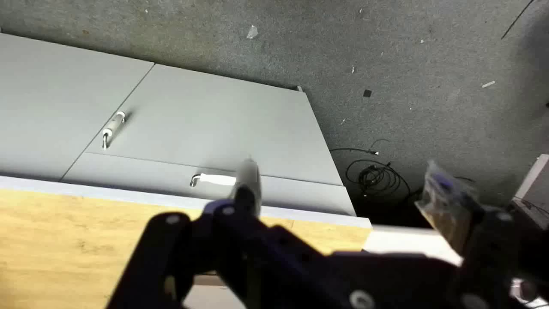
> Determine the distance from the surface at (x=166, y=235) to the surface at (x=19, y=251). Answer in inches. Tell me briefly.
The straight-line distance between the surface at (x=166, y=235) and the surface at (x=19, y=251) is 24.6 inches.
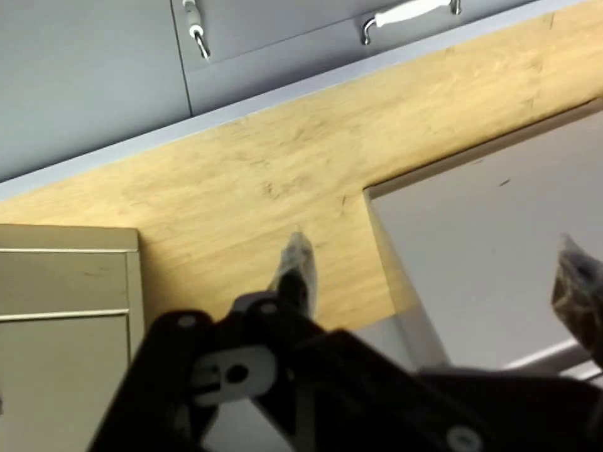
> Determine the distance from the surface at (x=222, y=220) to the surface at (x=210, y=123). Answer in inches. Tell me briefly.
The straight-line distance between the surface at (x=222, y=220) and the surface at (x=210, y=123) is 5.1 inches.
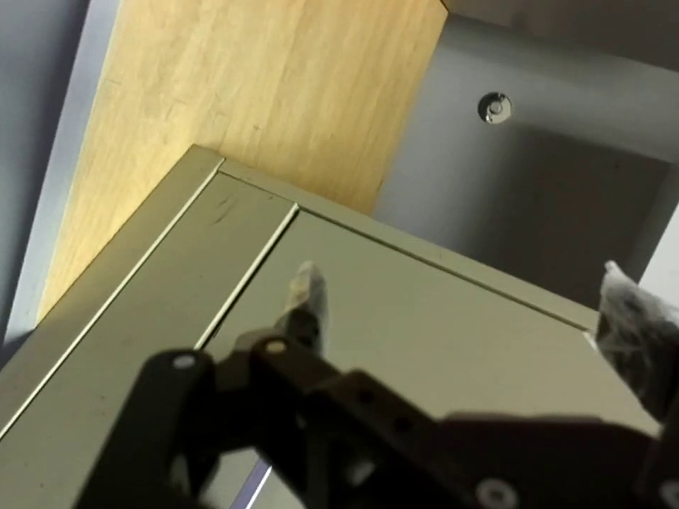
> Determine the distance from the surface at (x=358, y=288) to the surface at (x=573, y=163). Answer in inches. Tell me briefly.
The straight-line distance between the surface at (x=358, y=288) and the surface at (x=573, y=163) is 27.4 inches.
